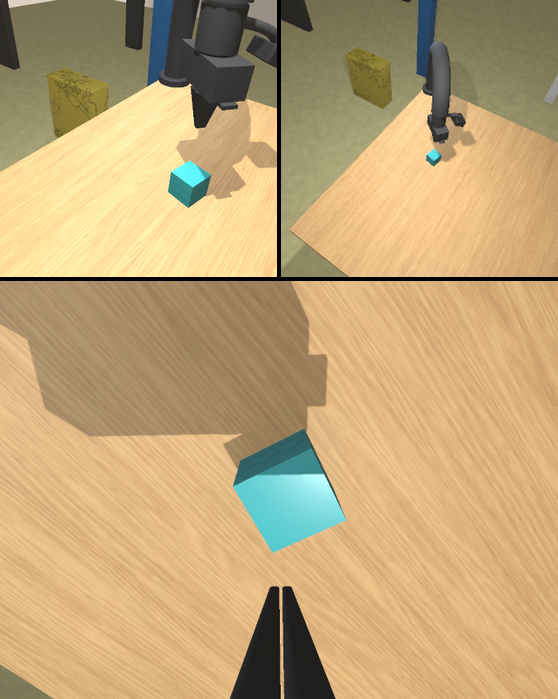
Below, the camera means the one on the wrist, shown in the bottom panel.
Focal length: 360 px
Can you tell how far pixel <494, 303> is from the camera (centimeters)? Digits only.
19.5

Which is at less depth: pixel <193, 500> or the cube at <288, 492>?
cube at <288, 492>

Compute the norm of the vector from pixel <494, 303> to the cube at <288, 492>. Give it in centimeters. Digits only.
15.2

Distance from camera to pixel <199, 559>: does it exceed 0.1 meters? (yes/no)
yes

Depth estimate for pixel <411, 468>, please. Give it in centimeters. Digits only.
23.0

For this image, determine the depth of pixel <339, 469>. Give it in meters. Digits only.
0.230

